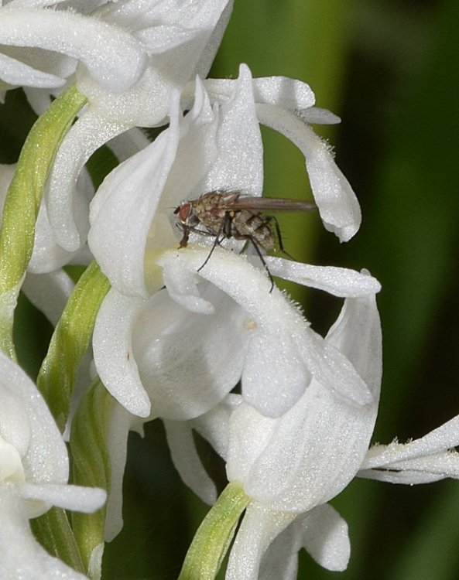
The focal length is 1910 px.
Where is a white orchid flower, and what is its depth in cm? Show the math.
Position in the image: (126, 268)
Edges: (176, 101), (213, 404)
Apparent size = √((213 − 176)² + (404 − 101)²) = 305 px
Actual size ≈ 1.4 cm
Depth = focal length × actual size / apparent size = 1910 × 1.4 / 305 = 8.8 cm
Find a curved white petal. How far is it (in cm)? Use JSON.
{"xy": [312, 428], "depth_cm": 8.7}
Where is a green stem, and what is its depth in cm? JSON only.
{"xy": [71, 342], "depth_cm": 8.8}
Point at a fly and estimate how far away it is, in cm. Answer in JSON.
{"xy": [236, 220], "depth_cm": 8.7}
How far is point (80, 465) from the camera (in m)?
0.088
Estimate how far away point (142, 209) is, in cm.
8.1
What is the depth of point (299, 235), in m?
0.112
